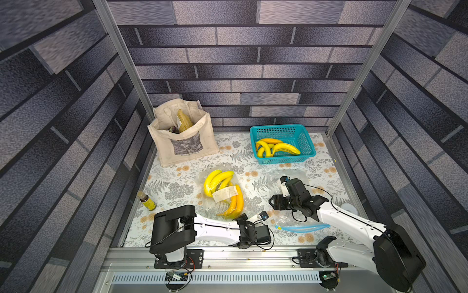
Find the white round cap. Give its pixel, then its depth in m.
(348, 207), 0.843 m
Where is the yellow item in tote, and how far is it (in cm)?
(186, 122), 95.7 cm
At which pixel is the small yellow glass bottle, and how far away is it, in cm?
(149, 203), 84.0 cm
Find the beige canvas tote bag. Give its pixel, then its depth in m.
(199, 140), 0.988 m
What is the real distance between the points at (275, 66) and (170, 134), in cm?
63.8
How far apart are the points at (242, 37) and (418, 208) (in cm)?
99.8
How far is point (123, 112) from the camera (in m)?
0.872
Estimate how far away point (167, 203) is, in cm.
91.5
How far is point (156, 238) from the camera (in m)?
0.451
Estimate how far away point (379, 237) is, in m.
0.435
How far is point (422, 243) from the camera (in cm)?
64.5
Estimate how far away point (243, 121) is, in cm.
121.3
